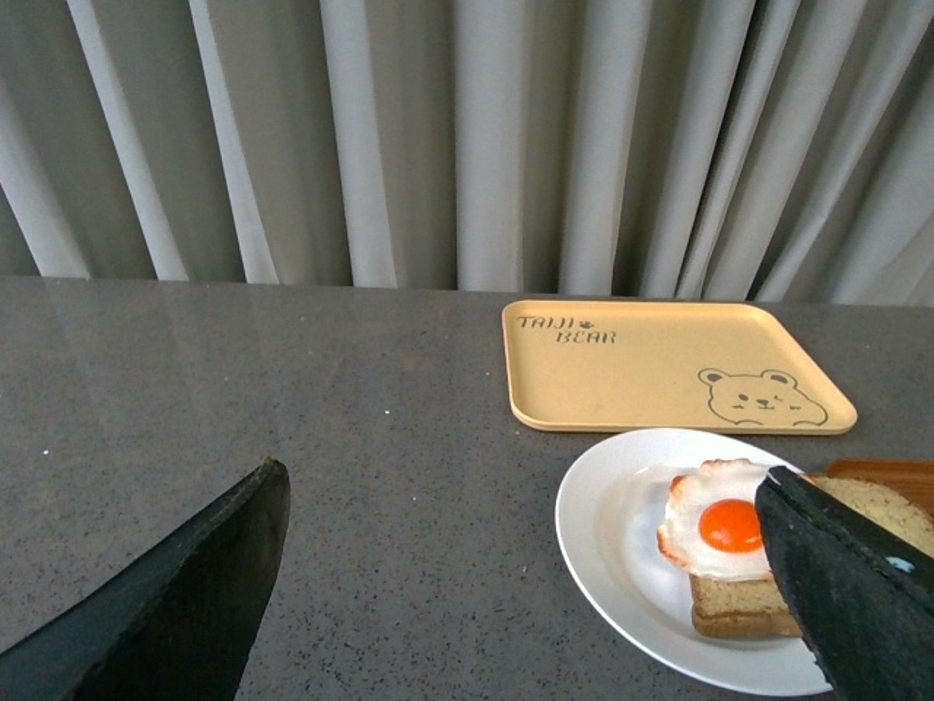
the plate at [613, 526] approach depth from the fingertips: 21 cm
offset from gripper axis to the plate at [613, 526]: 9 cm to the right, then 22 cm down
